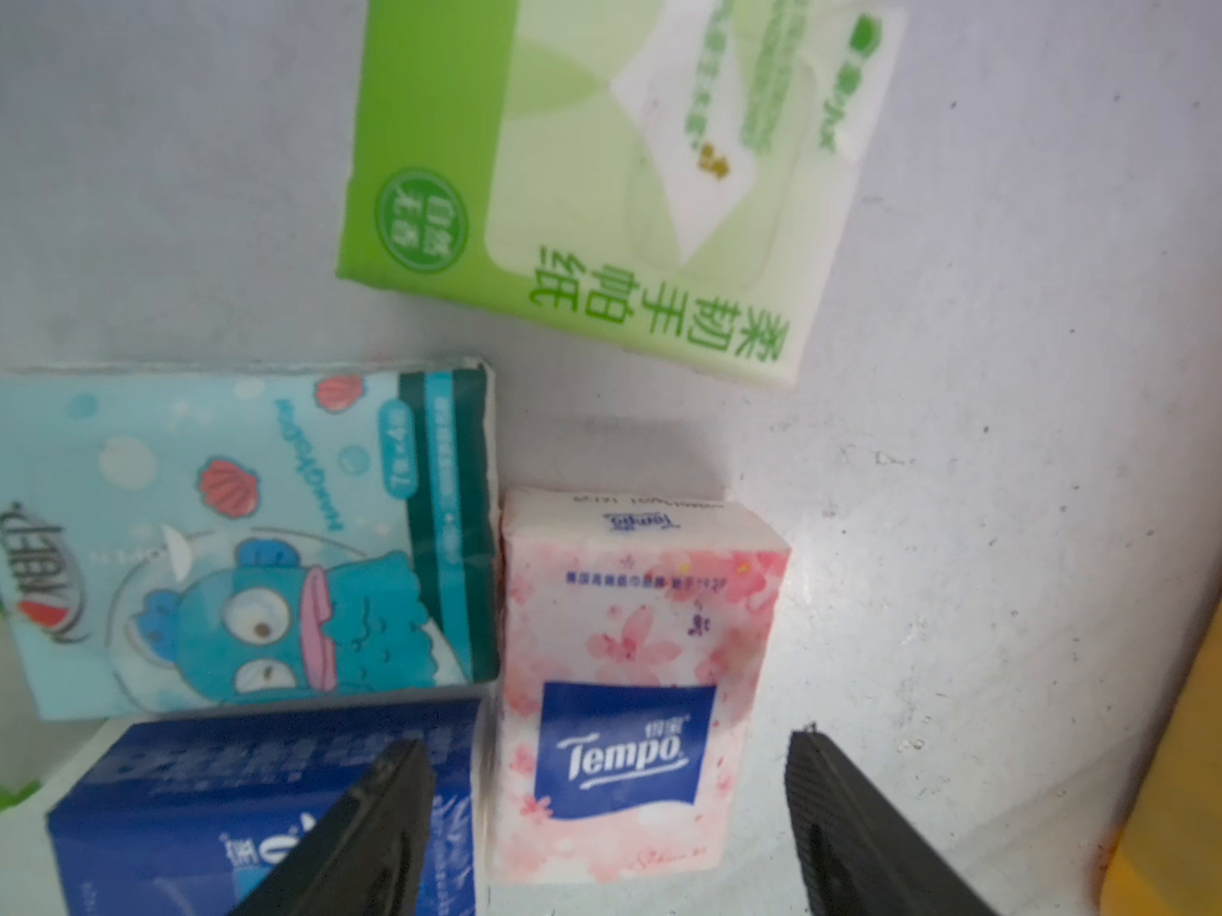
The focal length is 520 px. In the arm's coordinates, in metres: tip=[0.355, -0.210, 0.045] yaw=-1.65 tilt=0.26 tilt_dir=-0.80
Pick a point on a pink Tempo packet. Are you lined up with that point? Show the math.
Pink Tempo packet: at (636, 685)
Going straight down, the gripper lands at: (585, 748)
Error right in the picture ≈ 0.009 m
Error up in the picture ≈ 0.012 m
Picture right, in the arm's axes = (cos(yaw), sin(yaw)) = (cos(-1.65), sin(-1.65)) = (-0.079, -0.997)
Picture up, in the arm's axes = (-sin(yaw), cos(yaw)) = (0.997, -0.079)
Move = error right × picture right + error up × picture up = 0.009 × (-0.079, -0.997) + 0.012 × (0.997, -0.079) = (0.011, -0.010) m
Target = tip + move = (0.355, -0.210) + (0.011, -0.010) = (0.366, -0.220) m
Length of the move = √(0.011² + (-0.010)²) = 0.015 m
Lined up (within 0.02 m)? 0.015 < 0.02, so yes
